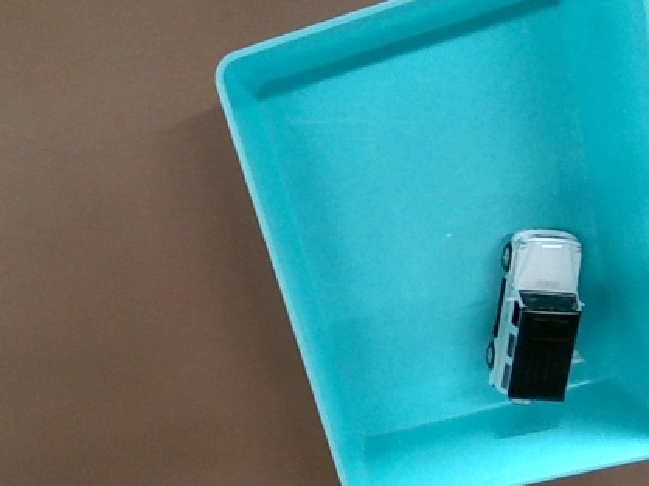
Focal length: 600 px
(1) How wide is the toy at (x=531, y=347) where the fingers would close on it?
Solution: 59 millimetres
